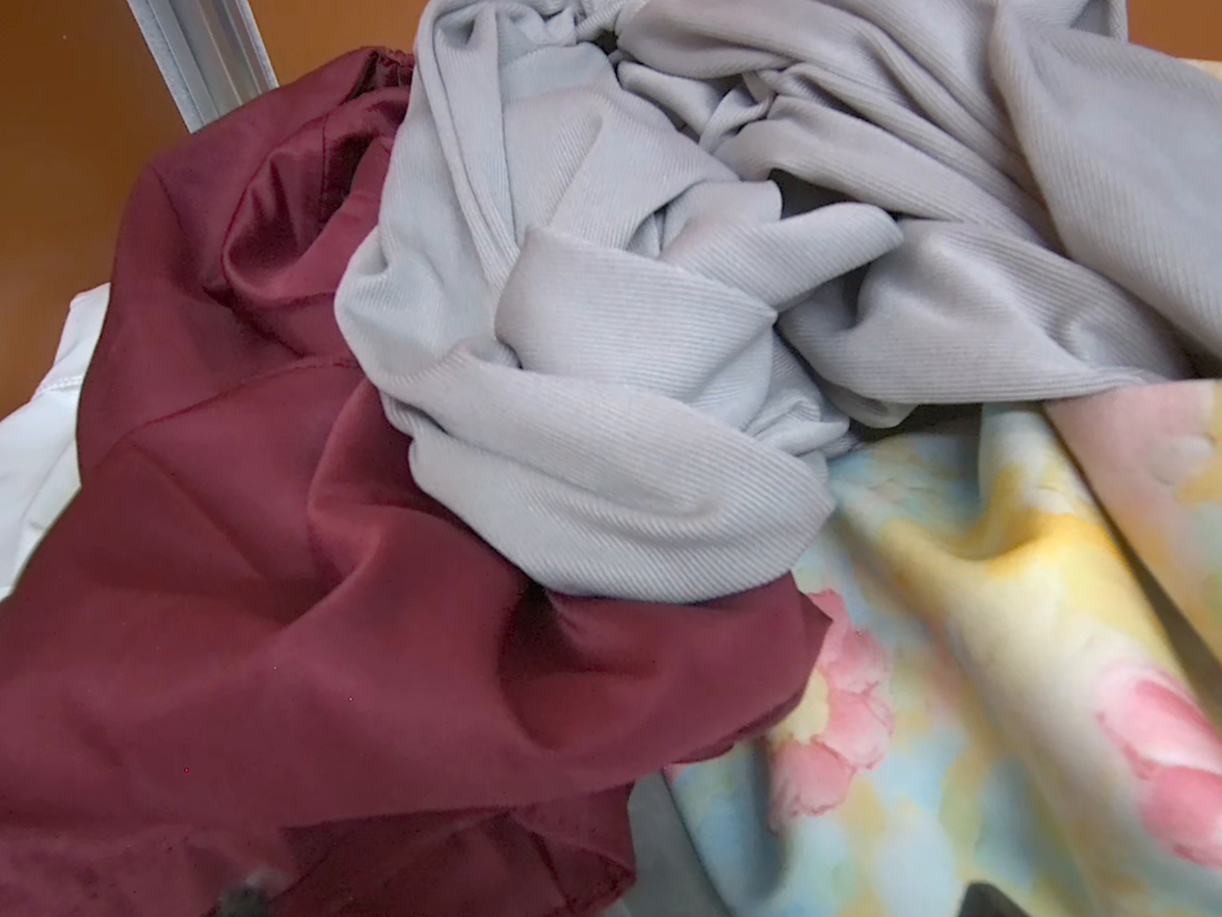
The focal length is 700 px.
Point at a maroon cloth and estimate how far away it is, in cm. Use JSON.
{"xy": [269, 683], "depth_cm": 8.8}
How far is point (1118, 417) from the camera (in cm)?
11.8
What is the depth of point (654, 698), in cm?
10.5
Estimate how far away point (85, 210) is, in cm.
33.1
